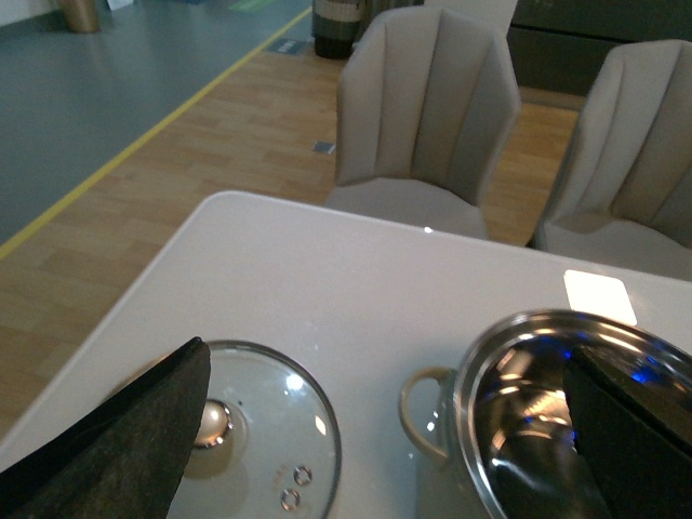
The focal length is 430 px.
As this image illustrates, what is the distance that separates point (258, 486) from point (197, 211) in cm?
44.4

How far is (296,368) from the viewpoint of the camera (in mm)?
450

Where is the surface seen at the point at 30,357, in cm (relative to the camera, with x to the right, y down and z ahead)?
(-98.8, 28.5, 134.5)

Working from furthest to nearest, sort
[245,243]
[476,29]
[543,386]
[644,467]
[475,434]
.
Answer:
[476,29]
[245,243]
[543,386]
[475,434]
[644,467]

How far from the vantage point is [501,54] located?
42.96 inches

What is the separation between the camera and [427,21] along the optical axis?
1141 millimetres

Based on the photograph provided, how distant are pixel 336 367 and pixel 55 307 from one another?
1.414 metres

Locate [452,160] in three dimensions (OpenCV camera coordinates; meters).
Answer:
(0.322, -0.318, 1.291)

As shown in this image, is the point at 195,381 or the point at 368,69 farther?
the point at 368,69

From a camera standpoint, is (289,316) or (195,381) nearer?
(195,381)

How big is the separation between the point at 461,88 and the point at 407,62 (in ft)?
0.538

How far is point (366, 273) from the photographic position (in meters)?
0.608

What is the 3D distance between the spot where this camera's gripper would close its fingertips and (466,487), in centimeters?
21.5

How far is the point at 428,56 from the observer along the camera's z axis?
1.172m

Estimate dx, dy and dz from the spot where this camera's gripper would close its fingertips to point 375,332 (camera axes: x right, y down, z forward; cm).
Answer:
(2.9, 5.9, 42.9)

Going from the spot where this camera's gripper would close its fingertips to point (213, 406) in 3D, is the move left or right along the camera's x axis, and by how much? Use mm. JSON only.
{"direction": "left", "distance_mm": 120}

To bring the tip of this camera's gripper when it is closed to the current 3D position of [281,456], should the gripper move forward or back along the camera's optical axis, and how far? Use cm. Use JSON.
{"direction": "forward", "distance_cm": 27.6}

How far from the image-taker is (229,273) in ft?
1.916

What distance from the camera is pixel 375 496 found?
38.8cm

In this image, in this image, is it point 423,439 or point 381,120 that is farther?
point 381,120

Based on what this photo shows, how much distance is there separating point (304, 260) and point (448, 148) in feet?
2.733

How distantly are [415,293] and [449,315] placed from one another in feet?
0.176

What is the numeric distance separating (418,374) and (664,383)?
0.694 feet

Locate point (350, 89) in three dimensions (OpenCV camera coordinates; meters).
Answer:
(0.016, -0.472, 1.144)

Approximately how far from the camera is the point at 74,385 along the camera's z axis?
44.3 cm

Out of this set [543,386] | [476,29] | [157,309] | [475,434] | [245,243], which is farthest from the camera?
[476,29]

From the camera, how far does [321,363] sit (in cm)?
49.1
